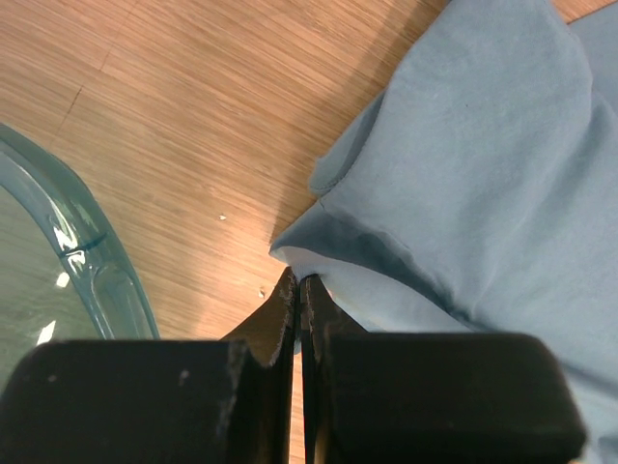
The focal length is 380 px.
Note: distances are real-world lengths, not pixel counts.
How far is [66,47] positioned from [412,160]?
208mm

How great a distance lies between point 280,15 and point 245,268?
15.4 cm

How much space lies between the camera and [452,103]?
23.3cm

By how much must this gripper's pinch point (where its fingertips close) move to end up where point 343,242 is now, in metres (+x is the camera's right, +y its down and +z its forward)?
(0.026, -0.013, 0.112)

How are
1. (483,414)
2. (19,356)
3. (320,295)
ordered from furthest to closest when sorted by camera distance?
(19,356) > (320,295) > (483,414)

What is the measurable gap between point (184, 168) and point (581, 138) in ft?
0.850

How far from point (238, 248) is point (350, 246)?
7.6cm

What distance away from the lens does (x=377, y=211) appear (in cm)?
25.3

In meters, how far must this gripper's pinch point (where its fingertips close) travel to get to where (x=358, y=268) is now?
0.095

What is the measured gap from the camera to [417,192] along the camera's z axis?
25.2 centimetres

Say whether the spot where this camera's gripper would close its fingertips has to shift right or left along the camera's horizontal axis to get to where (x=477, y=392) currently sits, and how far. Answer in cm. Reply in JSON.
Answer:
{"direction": "right", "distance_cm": 1.7}

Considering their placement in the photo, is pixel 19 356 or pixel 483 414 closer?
pixel 483 414

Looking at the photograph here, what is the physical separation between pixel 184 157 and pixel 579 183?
266 mm

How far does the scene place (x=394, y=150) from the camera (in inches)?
9.35

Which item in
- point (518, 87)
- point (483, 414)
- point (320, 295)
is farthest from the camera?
point (518, 87)

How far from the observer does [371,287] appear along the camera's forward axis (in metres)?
0.242

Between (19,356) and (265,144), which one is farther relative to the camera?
(19,356)

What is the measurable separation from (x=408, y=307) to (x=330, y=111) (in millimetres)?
141

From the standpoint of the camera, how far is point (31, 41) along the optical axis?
0.199m

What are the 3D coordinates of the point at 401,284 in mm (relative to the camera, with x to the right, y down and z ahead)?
(63, 35, 262)

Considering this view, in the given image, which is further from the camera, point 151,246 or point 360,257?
point 360,257

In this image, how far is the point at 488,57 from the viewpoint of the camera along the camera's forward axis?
0.219m

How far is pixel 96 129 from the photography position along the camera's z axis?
0.712 ft

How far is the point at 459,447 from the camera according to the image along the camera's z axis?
0.096 ft

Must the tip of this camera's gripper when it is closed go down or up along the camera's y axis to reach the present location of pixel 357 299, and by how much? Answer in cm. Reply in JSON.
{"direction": "down", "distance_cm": 2.3}

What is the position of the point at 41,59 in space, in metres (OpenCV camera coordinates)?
(-0.145, -0.094, 0.202)

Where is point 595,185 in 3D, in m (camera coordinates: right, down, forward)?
(0.199, -0.034, 0.262)
